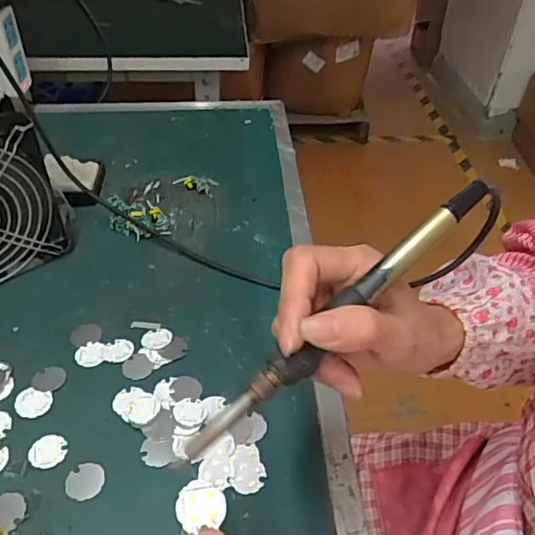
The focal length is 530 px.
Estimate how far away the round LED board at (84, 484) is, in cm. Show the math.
Edge pixels: (64, 481), (105, 481)
Real size across the line of sight ≈ 2.7 cm
Size in the image = 105 - 64 = 41 px
Distance = focal length · real size / size in the image = 530 · 2.7 / 41 = 34.9 cm
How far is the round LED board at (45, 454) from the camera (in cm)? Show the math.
Edge pixels: (27, 452), (67, 451)
Real size across the line of sight ≈ 2.7 cm
Size in the image = √((67 - 27)² + (452 - 451)²) = 40 px
Distance = focal length · real size / size in the image = 530 · 2.7 / 40 = 35.8 cm
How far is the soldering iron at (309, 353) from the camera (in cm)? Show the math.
Edge pixels: (195, 458), (476, 181)
Real size across the line of sight ≈ 19.1 cm
Size in the image = √((476 - 195)² + (458 - 181)²) = 395 px
Distance = focal length · real size / size in the image = 530 · 19.1 / 395 = 25.6 cm
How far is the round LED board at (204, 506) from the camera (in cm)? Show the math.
Edge pixels: (195, 479), (195, 533)
Real size across the line of sight ≈ 2.7 cm
Size in the image = 533 - 479 = 54 px
Distance = focal length · real size / size in the image = 530 · 2.7 / 54 = 26.5 cm
